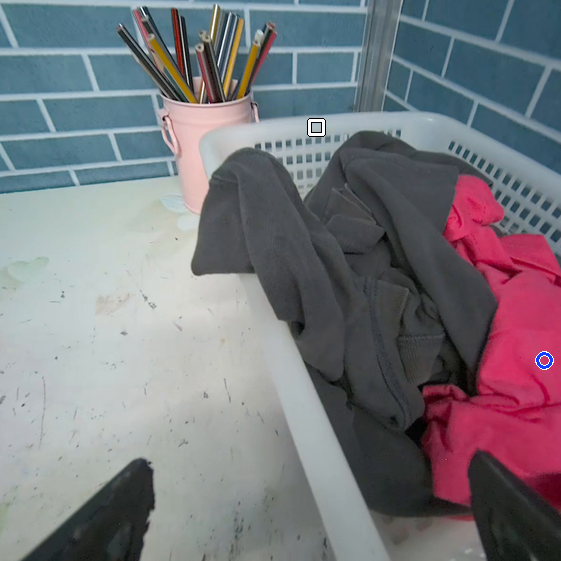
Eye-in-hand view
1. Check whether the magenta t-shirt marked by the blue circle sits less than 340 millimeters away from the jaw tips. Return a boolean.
True
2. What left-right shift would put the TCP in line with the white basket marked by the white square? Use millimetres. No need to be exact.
right by 15
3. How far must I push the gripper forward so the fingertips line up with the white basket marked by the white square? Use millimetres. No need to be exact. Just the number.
274
